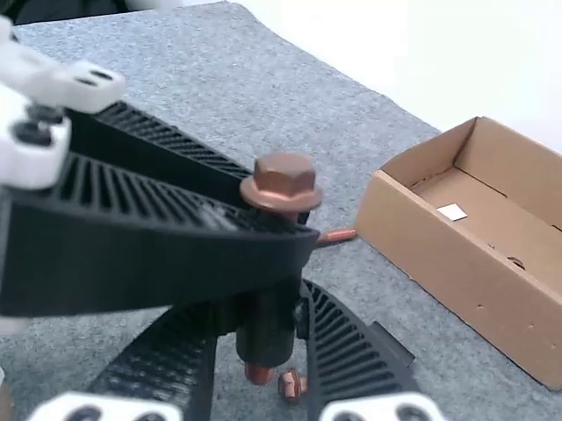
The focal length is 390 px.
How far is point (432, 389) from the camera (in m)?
0.261
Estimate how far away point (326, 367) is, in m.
0.089
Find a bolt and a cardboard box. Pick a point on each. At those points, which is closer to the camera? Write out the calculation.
Bolt: at (291, 383), depth: about 23.4 cm
Cardboard box: at (483, 167), depth: about 42.9 cm
Compare the depths: 23.4 < 42.9
Answer: bolt
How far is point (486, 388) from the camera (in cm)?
26.9
